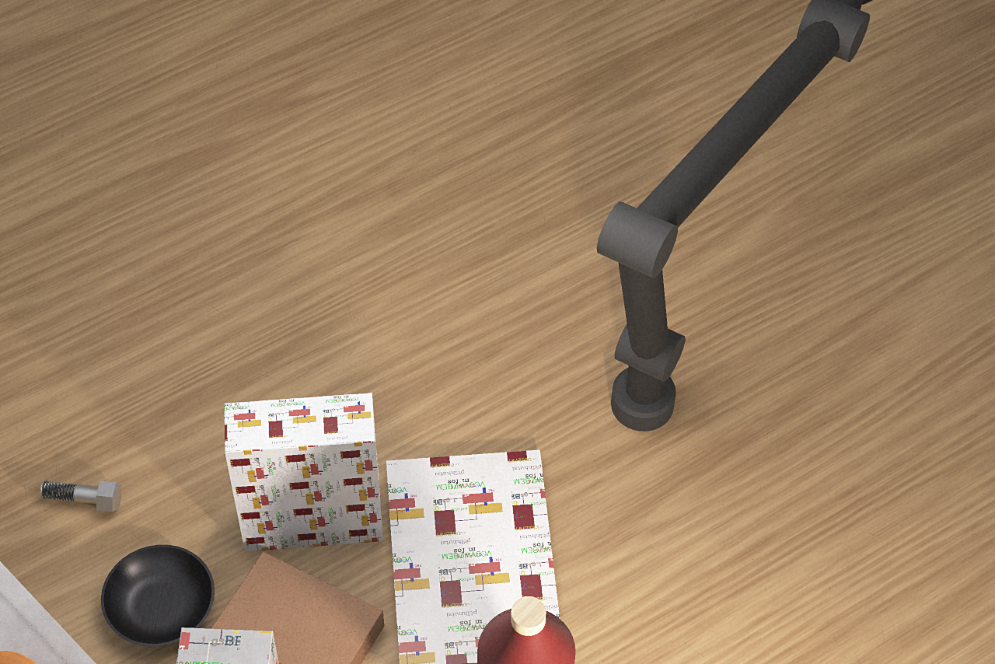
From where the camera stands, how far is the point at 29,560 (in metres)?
2.08

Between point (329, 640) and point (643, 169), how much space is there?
2.380ft

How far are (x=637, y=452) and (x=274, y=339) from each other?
1.408 ft

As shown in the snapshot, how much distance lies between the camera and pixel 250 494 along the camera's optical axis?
1990 millimetres

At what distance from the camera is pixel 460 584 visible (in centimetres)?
205.5

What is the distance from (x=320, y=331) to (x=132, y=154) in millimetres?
350

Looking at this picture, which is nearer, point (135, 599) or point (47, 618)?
point (47, 618)

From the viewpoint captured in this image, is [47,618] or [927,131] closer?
[47,618]

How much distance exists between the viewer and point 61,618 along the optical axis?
2044 mm

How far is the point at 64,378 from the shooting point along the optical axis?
2209mm

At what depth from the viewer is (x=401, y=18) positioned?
2518 millimetres

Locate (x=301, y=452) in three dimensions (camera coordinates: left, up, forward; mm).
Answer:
(190, -118, 1934)

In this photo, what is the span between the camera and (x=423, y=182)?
2.37m

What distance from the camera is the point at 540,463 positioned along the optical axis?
2137 mm

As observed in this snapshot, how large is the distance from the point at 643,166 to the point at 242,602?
0.74 m

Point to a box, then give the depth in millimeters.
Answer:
(304,471), 1963 millimeters

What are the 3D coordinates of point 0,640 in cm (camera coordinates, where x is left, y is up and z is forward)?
(37.1, -23.0, 148.3)

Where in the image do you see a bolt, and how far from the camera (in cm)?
(85,494), 209.9 cm
